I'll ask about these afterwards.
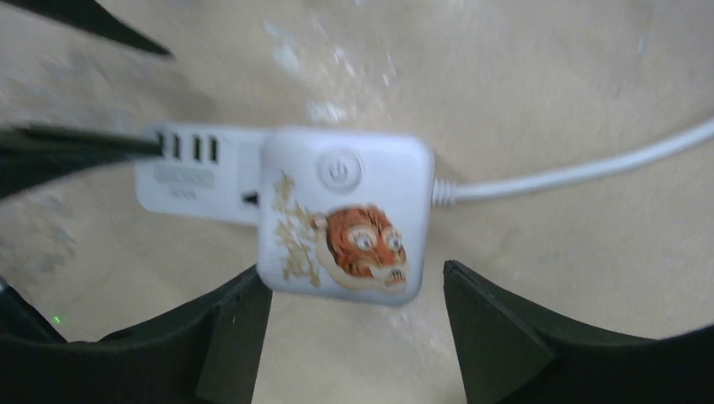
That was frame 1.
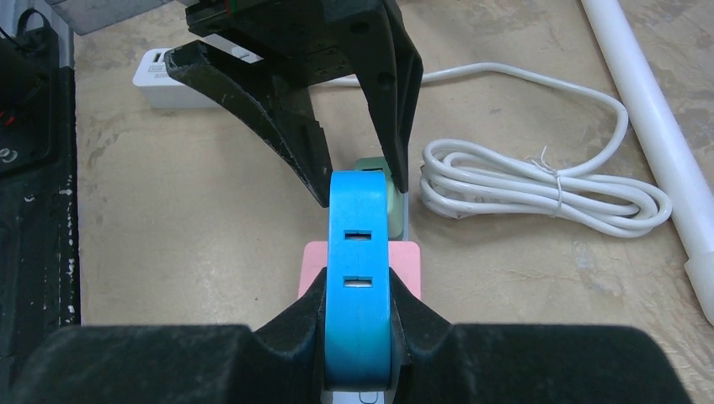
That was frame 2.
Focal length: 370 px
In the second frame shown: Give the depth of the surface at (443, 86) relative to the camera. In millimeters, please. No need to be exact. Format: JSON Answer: {"value_mm": 337}
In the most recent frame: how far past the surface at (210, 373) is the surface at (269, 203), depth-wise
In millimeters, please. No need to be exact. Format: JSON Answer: {"value_mm": 267}
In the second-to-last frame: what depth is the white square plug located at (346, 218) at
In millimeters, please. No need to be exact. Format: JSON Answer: {"value_mm": 116}
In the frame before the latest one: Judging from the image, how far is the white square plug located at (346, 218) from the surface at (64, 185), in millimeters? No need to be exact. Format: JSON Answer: {"value_mm": 236}
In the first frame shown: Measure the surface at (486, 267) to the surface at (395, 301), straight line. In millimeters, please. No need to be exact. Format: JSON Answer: {"value_mm": 101}
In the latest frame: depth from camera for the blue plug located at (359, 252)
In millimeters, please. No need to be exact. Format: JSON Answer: {"value_mm": 98}
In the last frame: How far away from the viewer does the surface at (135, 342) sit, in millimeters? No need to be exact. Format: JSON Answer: {"value_mm": 33}
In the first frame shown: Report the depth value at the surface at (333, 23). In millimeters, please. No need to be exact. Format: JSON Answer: {"value_mm": 198}
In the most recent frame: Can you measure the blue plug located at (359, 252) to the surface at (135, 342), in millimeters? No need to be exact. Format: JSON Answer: {"value_mm": 68}
